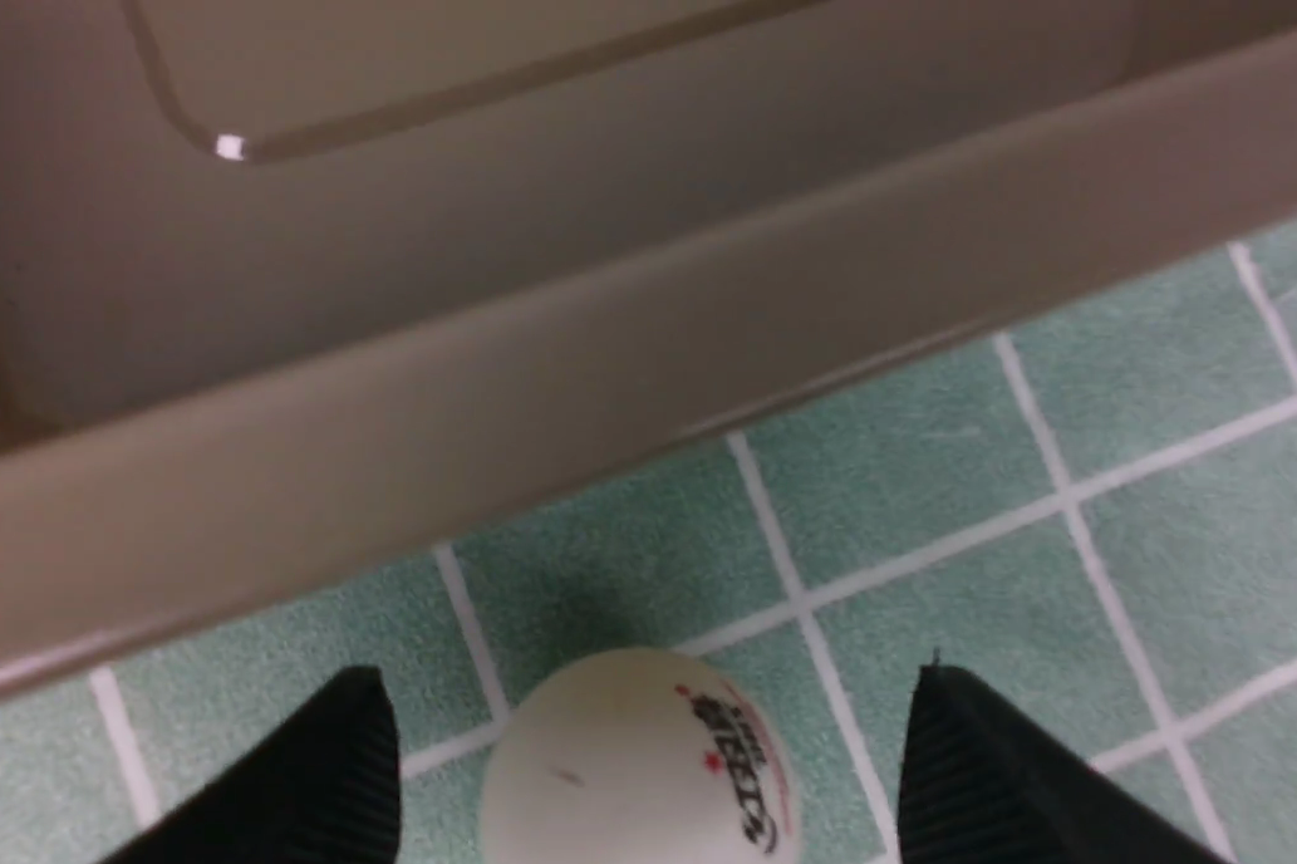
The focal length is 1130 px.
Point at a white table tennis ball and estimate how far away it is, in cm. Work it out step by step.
Pixel: (640, 795)
Edges: (486, 776), (794, 776)
Size in pixels = 794 - 486 = 308 px
Actual size ≈ 3.7 cm
Distance = focal length × actual size / size in pixels = 1130 × 3.7 / 308 = 13.6 cm
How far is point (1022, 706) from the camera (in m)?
0.17
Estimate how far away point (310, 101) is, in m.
0.17
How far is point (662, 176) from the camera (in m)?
0.18
